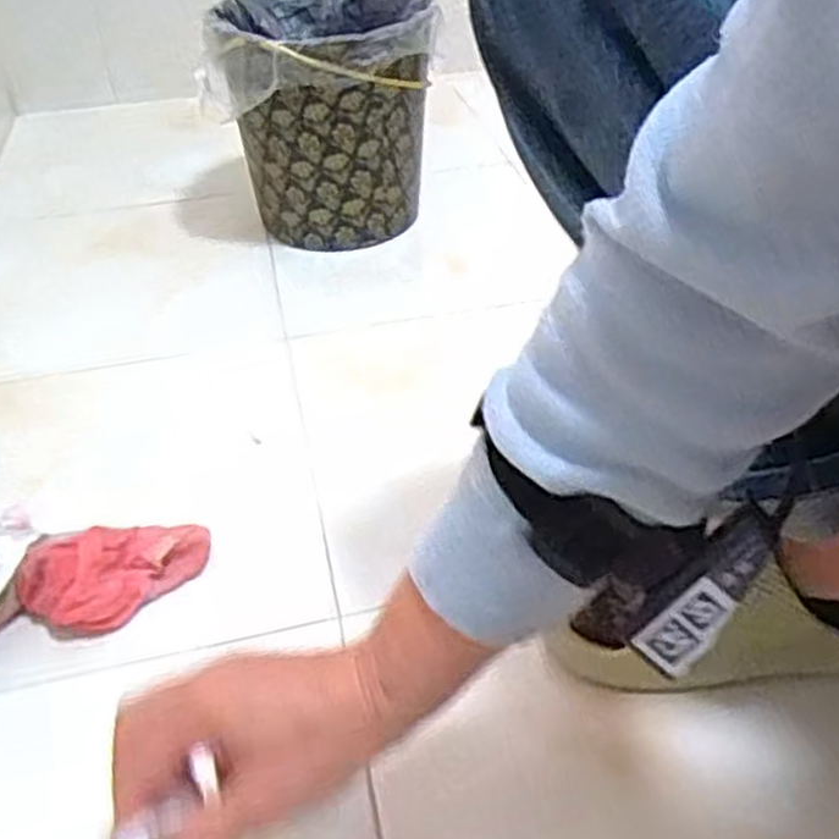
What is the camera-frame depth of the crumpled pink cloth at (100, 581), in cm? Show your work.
Opposite edges: (17, 573), (204, 569)
Actual size across the line of sight ≈ 11.4 cm
Size in pixels = sqrt((204 - 17)^2 + (573 - 569)^2) = 187 px
Focal length ≈ 920 px
Depth = focal length * actual size / size in pixels = 920 * 11.4 / 187 = 56.1 cm
